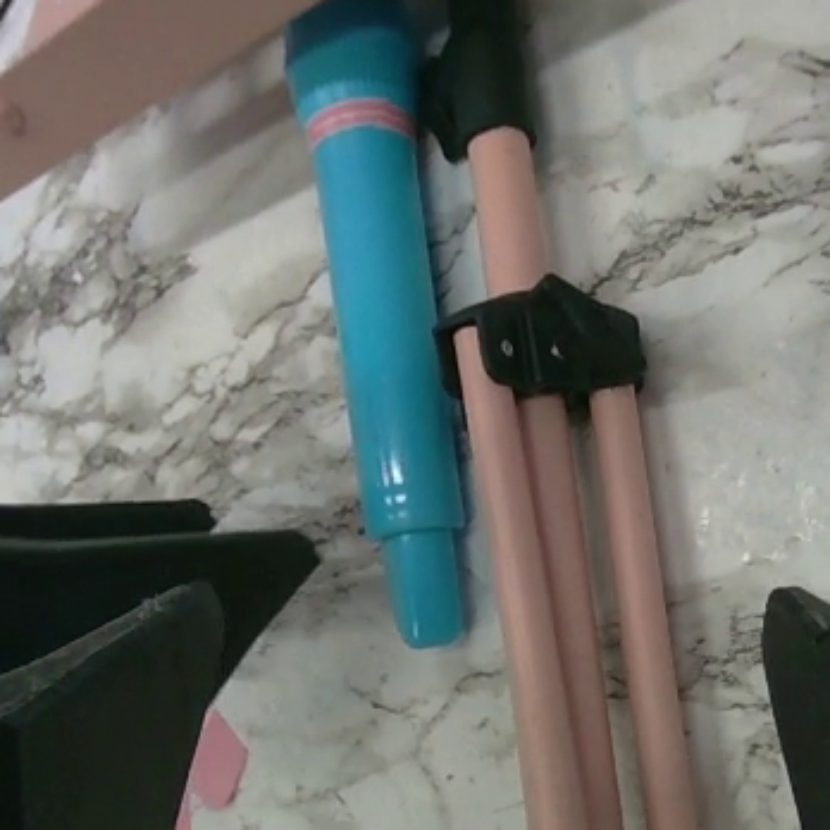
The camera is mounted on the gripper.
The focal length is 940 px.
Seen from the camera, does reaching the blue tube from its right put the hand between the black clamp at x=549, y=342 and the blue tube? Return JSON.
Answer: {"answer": "yes"}
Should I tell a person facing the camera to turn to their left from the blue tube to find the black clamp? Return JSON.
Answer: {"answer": "yes"}
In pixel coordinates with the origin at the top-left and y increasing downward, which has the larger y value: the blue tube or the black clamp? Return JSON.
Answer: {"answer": "the black clamp"}
